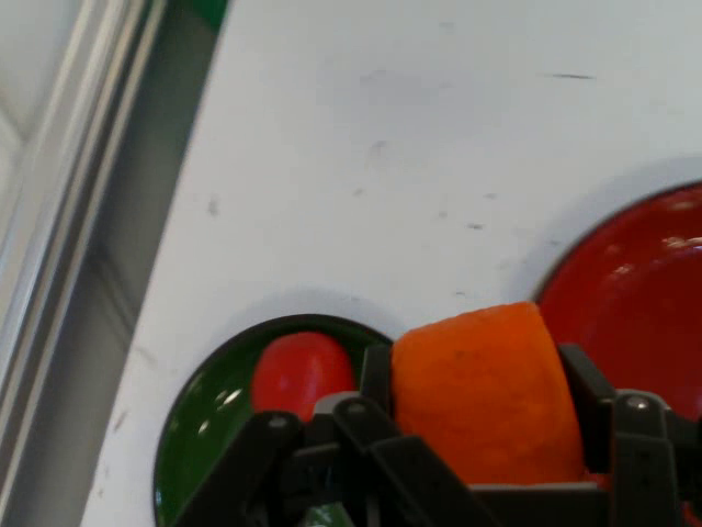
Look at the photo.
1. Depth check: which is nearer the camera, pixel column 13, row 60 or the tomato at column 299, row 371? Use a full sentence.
Between the tomato at column 299, row 371 and pixel column 13, row 60, the nearer to the camera turns out to be the tomato at column 299, row 371.
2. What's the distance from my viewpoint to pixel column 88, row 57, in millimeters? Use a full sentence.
From the viewpoint of this photo, pixel column 88, row 57 is 598 mm away.
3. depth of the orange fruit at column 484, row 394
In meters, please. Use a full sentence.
Along the camera's viewing axis, the orange fruit at column 484, row 394 is 0.154 m out.
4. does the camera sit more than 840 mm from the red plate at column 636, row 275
Nope
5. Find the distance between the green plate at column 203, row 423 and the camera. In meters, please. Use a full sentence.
The z-distance from the camera to the green plate at column 203, row 423 is 0.486 m.
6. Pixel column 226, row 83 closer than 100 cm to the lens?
Yep
